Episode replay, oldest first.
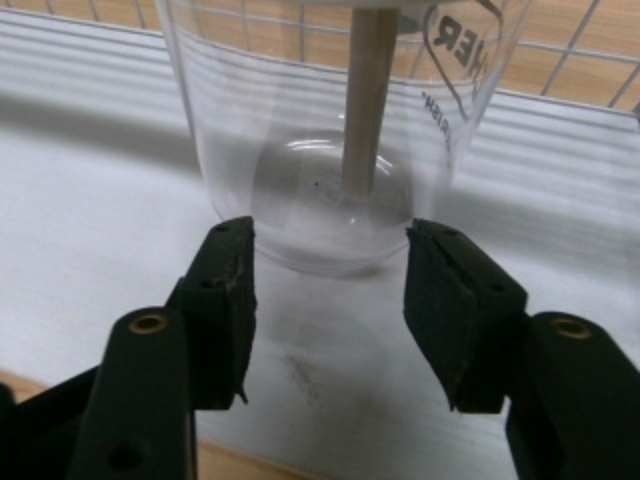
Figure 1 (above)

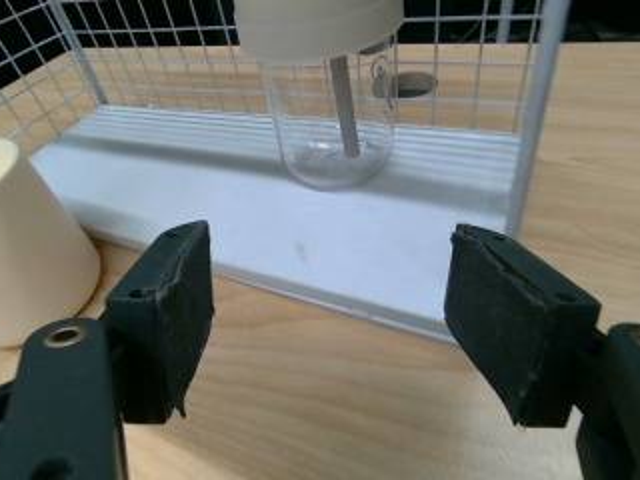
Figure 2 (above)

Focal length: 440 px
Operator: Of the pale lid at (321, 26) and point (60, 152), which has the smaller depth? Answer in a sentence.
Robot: Of the pale lid at (321, 26) and point (60, 152), nearest the camera position is the pale lid at (321, 26).
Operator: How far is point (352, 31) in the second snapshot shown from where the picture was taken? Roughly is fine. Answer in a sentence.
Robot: The z-distance from the camera to point (352, 31) in the second snapshot shown is 20 centimeters.
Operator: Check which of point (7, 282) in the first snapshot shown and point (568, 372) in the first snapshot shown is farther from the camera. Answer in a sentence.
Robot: Checking point (7, 282) in the first snapshot shown against point (568, 372) in the first snapshot shown, the farther from the camera turns out to be point (7, 282) in the first snapshot shown.
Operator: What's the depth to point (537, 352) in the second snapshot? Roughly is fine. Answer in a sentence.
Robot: Point (537, 352) in the second snapshot has a depth from the camera of 7 centimeters.
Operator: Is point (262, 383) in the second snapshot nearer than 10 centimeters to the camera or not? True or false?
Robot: false
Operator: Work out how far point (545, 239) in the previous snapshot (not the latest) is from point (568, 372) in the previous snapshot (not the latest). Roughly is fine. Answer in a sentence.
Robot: A straight line from point (545, 239) in the previous snapshot (not the latest) to point (568, 372) in the previous snapshot (not the latest) would be 9 centimeters long.
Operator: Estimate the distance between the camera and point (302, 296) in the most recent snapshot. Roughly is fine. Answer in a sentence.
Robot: From the look of it, point (302, 296) in the most recent snapshot is 23 centimeters from the camera.
